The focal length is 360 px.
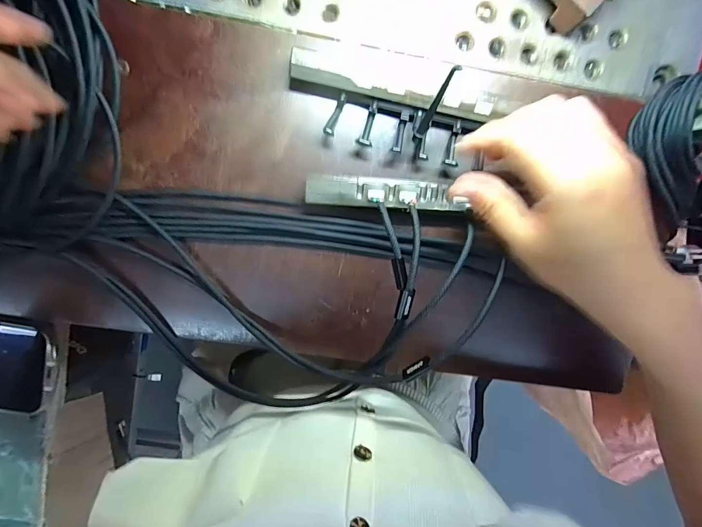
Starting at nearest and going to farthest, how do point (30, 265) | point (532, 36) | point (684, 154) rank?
point (684, 154)
point (532, 36)
point (30, 265)

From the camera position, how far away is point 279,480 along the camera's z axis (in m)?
0.211

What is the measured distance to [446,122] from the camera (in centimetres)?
25.2

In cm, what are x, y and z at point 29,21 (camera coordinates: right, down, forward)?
(-15.7, -11.8, 17.7)

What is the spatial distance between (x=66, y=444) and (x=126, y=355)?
154 millimetres

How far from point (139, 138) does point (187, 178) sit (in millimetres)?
43

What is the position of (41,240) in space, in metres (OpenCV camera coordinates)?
(-0.211, -0.015, 0.248)

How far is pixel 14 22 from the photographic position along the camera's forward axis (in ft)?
0.564

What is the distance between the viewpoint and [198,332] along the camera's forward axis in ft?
0.922

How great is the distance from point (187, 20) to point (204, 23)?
1.2 cm

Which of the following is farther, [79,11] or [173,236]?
[173,236]

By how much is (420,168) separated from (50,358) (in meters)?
0.337

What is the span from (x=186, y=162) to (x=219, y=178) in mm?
26

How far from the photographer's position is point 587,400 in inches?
18.55

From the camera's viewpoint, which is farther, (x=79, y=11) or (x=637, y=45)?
(x=637, y=45)

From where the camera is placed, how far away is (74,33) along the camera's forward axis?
20.5 centimetres

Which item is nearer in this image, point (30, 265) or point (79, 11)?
point (79, 11)

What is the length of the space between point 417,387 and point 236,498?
234 mm

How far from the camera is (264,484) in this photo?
8.19 inches

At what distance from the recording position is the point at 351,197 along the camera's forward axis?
0.251 metres

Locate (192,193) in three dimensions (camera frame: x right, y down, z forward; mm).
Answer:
(-115, -51, 263)

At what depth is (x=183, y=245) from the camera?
26.8 cm

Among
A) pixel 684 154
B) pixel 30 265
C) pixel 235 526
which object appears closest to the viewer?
pixel 235 526
